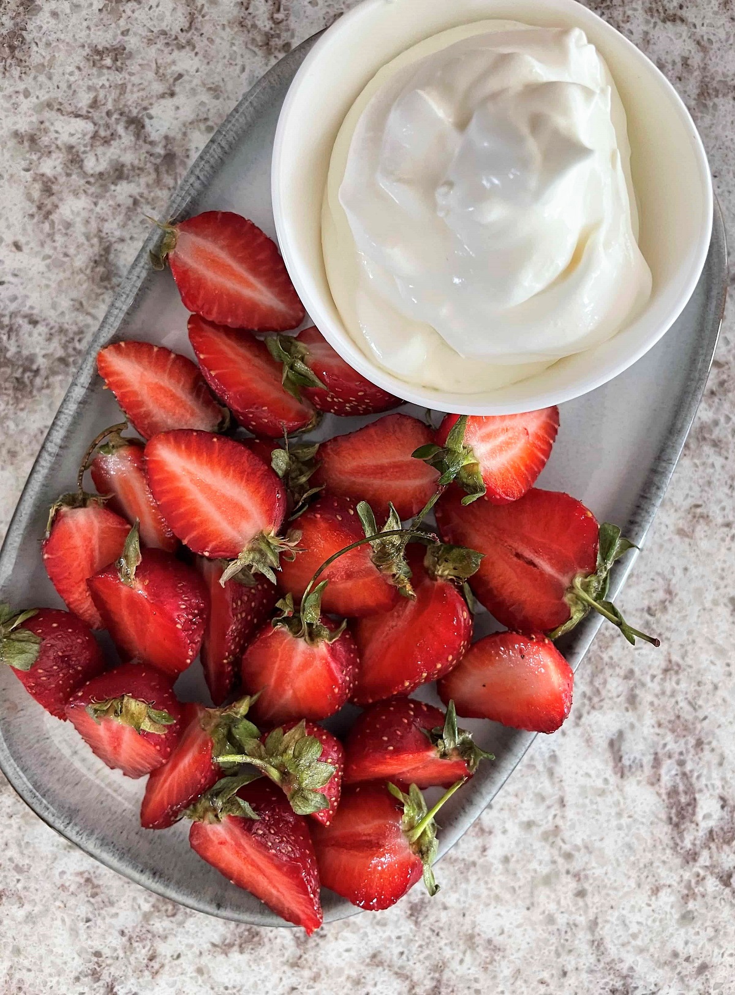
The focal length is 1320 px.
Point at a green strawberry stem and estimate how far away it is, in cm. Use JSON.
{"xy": [363, 542], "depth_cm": 33.0}
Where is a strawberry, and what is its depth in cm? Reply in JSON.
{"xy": [537, 560], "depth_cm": 35.2}
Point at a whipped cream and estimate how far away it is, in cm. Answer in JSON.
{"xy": [483, 209], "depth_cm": 28.1}
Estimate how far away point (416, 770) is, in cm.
35.4
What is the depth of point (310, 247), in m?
0.31
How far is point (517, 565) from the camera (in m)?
0.35
